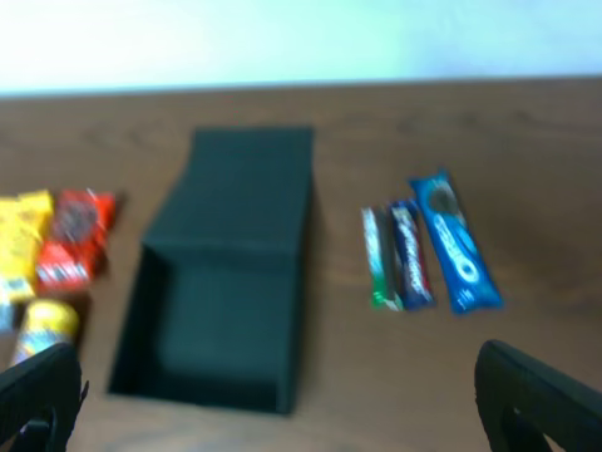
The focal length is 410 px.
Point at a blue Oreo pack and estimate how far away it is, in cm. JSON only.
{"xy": [469, 283], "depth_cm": 46.7}
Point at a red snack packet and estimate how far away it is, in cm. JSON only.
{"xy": [73, 249], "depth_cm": 57.5}
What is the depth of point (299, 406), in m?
0.473
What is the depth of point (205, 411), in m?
0.485
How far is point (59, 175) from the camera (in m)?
0.679
